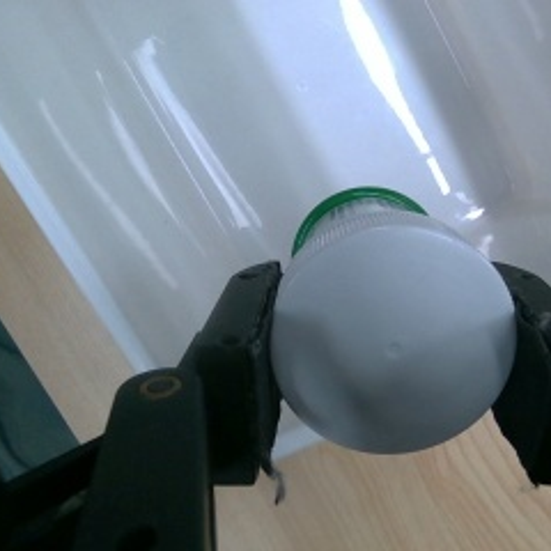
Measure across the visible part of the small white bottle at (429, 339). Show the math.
Physical size ≈ 4.1 cm
Opposite edges: (282, 288), (511, 368)
Size in the image = √((511 - 282)² + (368 - 288)²) = 243 px
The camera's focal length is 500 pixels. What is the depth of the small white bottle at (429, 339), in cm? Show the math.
Depth = focal length × physical size / size in the image = 500 × 4.1 / 243 = 8.4 cm
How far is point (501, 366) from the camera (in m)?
0.08
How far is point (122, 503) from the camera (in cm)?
5.0
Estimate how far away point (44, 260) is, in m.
0.27
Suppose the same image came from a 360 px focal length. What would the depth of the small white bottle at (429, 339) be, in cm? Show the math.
Depth = focal length × physical size / size in the image = 360 × 4.1 / 243 = 6.1 cm
